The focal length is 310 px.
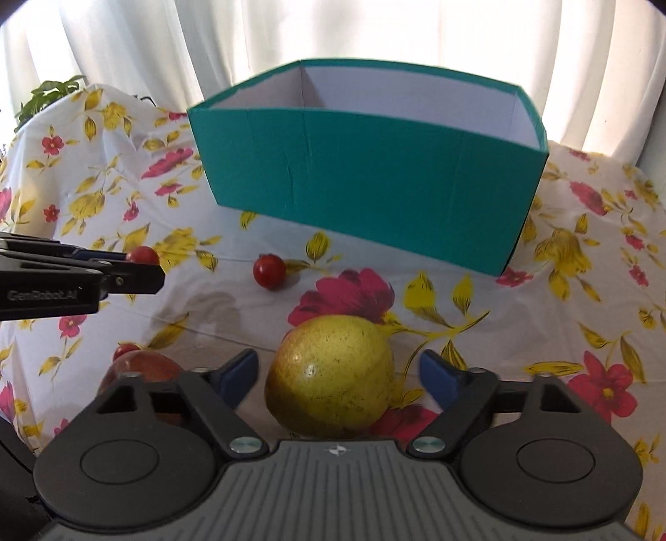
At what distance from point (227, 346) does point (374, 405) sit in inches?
4.71

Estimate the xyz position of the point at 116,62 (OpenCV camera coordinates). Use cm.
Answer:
(-49.0, -48.4, 42.5)

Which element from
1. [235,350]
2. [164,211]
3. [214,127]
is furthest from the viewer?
[164,211]

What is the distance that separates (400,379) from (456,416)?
113 millimetres

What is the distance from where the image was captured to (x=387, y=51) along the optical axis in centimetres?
37.0

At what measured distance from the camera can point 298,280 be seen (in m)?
0.230

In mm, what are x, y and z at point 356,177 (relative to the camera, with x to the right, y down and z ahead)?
(14, -72, 209)

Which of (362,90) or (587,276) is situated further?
(362,90)

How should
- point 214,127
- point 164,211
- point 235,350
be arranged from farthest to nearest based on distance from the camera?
point 164,211, point 214,127, point 235,350

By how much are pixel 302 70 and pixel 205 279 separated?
1.006ft

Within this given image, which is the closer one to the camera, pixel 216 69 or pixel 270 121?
pixel 270 121

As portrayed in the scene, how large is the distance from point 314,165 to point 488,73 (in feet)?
1.176

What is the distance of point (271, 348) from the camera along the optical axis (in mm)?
195

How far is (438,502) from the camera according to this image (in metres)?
0.040

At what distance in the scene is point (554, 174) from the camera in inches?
12.71

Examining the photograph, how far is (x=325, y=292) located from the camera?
221mm

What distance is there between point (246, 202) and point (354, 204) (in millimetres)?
113

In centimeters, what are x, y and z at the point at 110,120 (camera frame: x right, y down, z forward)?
(-38.9, -27.3, 37.4)

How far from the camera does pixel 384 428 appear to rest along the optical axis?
0.515 feet

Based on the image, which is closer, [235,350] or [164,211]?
[235,350]

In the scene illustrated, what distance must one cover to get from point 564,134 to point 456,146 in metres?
0.411

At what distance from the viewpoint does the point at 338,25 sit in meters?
0.348

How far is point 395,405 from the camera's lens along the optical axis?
165 millimetres
